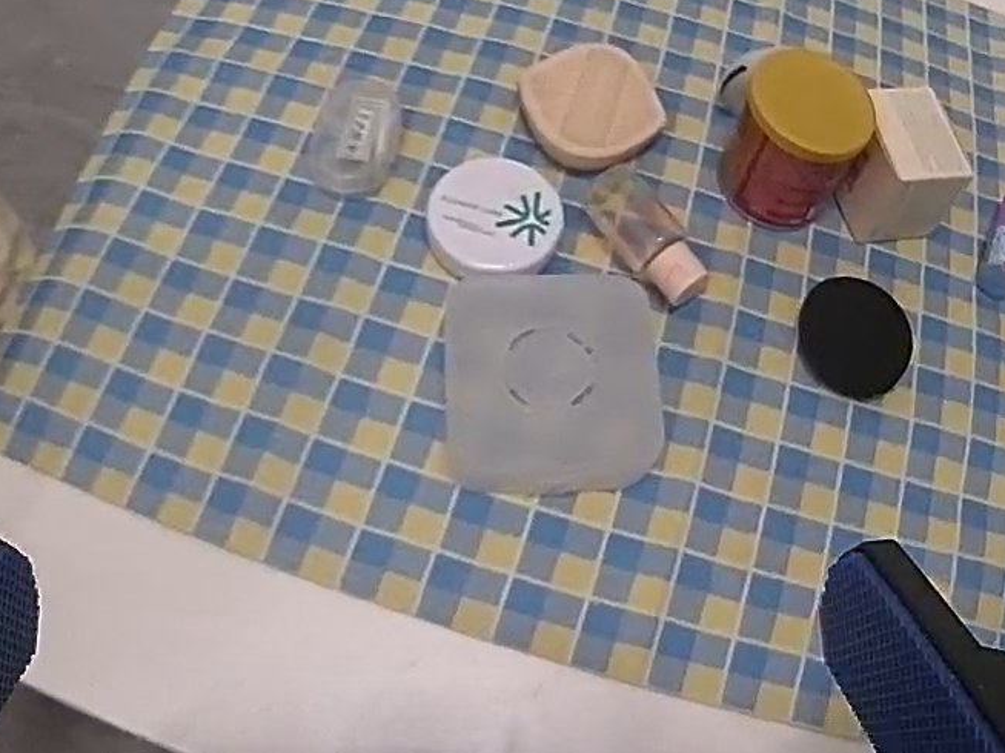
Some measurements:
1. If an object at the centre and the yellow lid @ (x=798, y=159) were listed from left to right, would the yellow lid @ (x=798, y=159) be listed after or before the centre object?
after
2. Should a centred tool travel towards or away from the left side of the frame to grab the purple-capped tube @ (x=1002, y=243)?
away from
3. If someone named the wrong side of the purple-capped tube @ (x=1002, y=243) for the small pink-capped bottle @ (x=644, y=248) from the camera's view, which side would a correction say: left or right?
left
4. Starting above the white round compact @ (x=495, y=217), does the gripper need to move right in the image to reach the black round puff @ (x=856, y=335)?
yes
